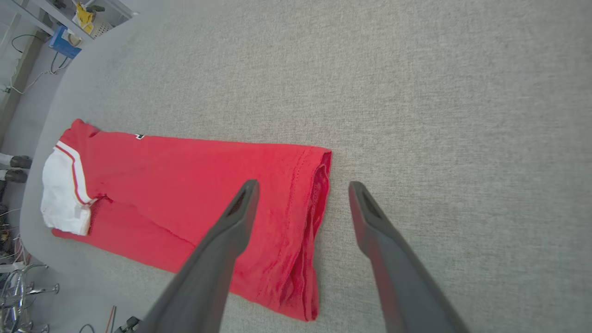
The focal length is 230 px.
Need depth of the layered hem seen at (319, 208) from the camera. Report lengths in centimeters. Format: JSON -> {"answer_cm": 17}
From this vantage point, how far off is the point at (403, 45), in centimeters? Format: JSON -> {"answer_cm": 17}
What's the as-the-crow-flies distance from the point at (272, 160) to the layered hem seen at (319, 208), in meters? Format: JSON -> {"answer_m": 0.05}
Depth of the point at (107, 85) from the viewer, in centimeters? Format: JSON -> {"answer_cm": 37}
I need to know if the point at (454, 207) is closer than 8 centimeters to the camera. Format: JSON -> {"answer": false}
